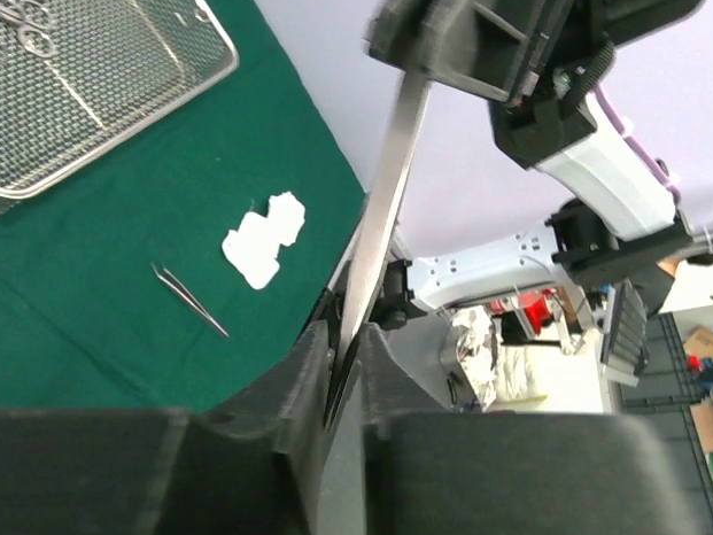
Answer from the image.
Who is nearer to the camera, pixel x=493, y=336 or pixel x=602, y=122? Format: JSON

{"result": "pixel x=602, y=122"}

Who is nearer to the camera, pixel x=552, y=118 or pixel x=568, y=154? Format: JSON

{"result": "pixel x=552, y=118"}

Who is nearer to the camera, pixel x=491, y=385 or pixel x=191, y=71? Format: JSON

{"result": "pixel x=191, y=71"}

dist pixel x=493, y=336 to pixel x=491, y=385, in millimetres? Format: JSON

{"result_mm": 132}

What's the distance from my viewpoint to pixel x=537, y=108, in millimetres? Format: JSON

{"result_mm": 289}

